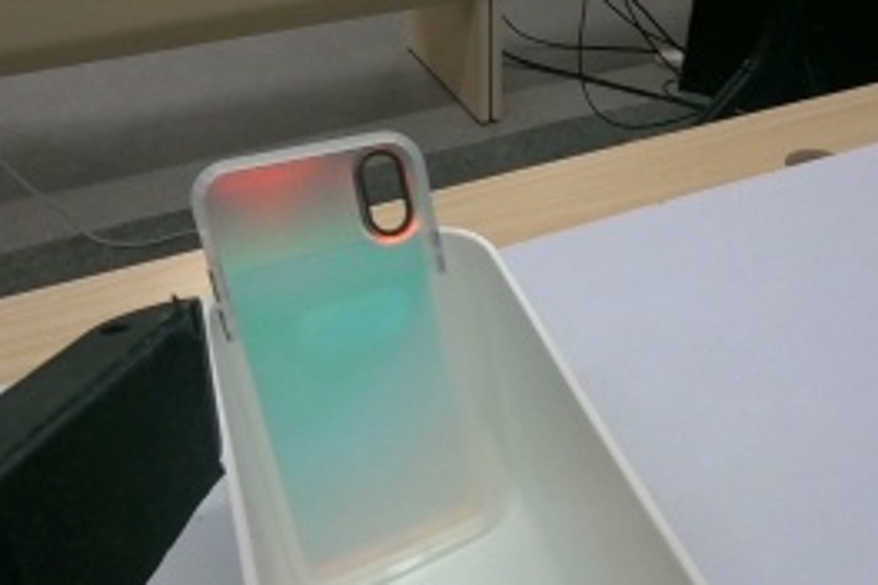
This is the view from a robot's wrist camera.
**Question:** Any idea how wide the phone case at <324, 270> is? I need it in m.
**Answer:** Looks like 0.070 m.

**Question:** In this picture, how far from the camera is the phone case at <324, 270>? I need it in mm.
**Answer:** 240 mm or so.

